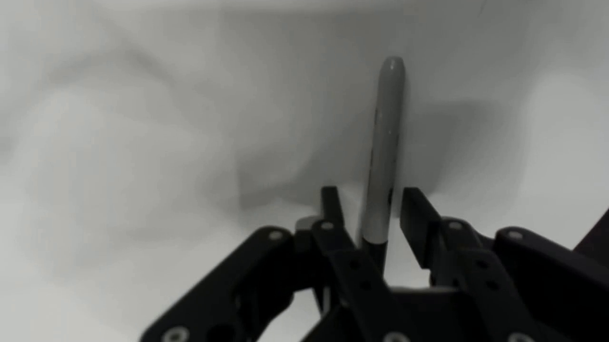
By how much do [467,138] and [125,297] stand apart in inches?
7.49

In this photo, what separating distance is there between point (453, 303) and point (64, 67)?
16.2 cm

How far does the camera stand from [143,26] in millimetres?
136

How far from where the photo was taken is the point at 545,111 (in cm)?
16.4

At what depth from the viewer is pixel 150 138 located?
0.500 feet

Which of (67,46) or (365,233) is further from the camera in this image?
(365,233)

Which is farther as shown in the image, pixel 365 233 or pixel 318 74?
pixel 365 233

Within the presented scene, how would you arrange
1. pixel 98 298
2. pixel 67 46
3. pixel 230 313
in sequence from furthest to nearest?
pixel 98 298, pixel 67 46, pixel 230 313

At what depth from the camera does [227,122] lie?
0.153 metres

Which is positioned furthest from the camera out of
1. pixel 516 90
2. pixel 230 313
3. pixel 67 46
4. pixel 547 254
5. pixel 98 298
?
pixel 98 298

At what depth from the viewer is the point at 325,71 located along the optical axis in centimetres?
14.8

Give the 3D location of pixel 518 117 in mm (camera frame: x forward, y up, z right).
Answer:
(164, 26, 99)

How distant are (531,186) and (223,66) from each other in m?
0.163

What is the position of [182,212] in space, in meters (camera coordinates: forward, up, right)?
(0.167, -0.019, -0.059)

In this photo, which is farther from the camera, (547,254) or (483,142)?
(483,142)

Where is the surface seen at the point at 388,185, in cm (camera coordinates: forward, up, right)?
(16.4, -0.6, 3.8)

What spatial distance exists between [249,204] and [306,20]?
0.086m

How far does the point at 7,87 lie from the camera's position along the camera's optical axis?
14.0 centimetres

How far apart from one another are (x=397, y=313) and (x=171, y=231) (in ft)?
0.417

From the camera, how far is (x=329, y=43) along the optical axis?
5.66 inches

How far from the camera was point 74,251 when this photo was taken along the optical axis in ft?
0.558

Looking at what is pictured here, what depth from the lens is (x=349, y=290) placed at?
8.6cm

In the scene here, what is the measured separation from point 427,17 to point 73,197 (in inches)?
6.85
